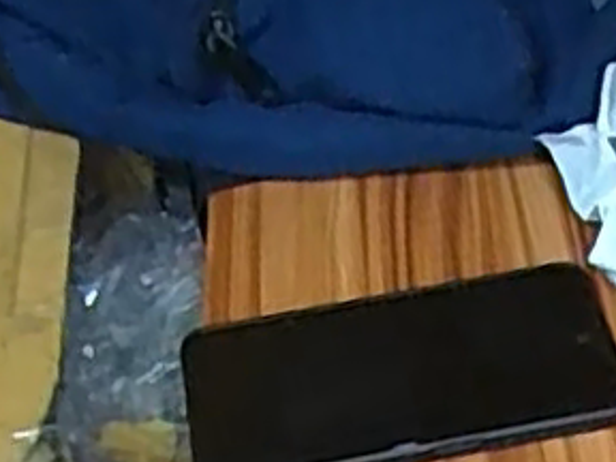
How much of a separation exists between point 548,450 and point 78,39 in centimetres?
29.4

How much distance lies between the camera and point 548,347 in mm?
505

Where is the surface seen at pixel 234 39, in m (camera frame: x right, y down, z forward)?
(-0.033, -0.085, 0.568)

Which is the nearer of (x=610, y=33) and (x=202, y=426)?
(x=202, y=426)

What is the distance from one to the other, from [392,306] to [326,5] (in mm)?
138

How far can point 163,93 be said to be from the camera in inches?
23.60

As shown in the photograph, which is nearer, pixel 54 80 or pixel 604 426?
pixel 604 426

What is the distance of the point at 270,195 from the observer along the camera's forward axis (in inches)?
23.44

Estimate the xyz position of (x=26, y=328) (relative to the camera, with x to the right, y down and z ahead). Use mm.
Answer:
(-121, 42, 552)

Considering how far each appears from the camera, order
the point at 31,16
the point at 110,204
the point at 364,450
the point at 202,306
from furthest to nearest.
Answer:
the point at 110,204
the point at 31,16
the point at 202,306
the point at 364,450

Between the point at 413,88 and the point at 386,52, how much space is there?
0.021 metres

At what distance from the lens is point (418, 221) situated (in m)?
0.593

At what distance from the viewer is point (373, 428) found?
49.1 centimetres

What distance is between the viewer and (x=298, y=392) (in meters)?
0.503

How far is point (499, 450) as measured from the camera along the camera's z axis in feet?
1.610

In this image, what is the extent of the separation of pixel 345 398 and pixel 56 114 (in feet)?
0.749

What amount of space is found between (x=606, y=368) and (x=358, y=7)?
191 millimetres

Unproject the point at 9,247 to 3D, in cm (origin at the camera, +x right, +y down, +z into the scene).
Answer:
(-13.6, 0.7, 58.5)

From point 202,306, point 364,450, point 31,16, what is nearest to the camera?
point 364,450

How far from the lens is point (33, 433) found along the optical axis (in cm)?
51.3

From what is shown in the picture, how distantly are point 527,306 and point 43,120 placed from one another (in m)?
0.266

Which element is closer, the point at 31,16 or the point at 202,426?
the point at 202,426

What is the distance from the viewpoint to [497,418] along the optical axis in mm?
487
